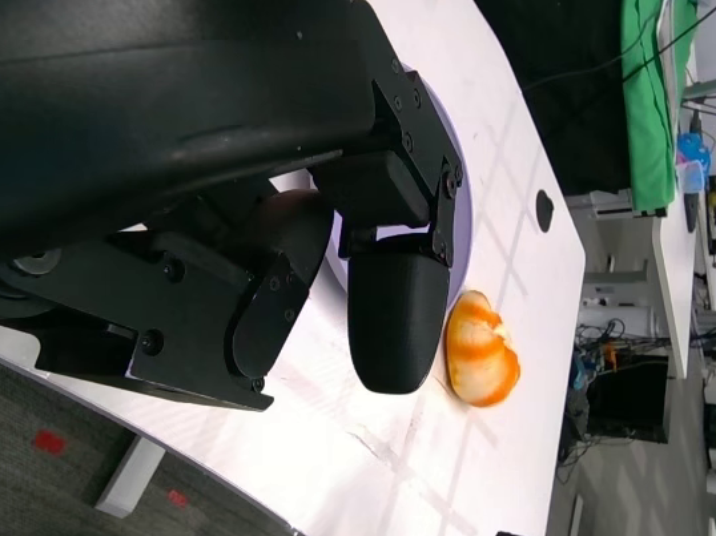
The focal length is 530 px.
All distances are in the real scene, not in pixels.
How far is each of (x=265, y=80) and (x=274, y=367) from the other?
0.850ft

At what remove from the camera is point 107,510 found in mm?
903

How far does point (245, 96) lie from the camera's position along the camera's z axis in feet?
0.222

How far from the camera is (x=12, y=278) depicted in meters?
0.067

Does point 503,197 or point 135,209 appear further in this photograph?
point 503,197

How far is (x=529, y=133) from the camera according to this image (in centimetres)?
68.5

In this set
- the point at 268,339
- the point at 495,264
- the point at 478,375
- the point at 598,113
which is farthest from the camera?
the point at 598,113

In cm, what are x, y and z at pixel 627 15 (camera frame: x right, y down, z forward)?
(42.3, -39.8, 80.7)

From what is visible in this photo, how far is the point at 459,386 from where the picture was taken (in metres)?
0.459

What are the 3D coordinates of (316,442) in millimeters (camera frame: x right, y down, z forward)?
(-26, 111, 336)

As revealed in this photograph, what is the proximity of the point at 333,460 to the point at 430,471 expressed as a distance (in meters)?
0.129

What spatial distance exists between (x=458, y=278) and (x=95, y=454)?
0.778 m

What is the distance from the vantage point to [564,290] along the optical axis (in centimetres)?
76.6

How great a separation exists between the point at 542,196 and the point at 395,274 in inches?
24.70

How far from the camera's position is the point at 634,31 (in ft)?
2.690

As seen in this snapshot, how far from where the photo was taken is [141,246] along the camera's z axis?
0.086 meters

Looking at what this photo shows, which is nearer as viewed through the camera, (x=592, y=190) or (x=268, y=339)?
(x=268, y=339)

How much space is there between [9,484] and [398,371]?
0.918m

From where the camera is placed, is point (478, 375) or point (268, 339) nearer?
point (268, 339)

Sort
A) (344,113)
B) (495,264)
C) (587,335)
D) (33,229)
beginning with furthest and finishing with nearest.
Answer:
(587,335) > (495,264) > (344,113) > (33,229)

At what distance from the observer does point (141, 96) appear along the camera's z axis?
0.058 m

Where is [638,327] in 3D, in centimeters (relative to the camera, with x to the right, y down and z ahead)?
(141.6, 30.3, 258.5)

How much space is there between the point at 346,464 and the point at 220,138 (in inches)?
12.98
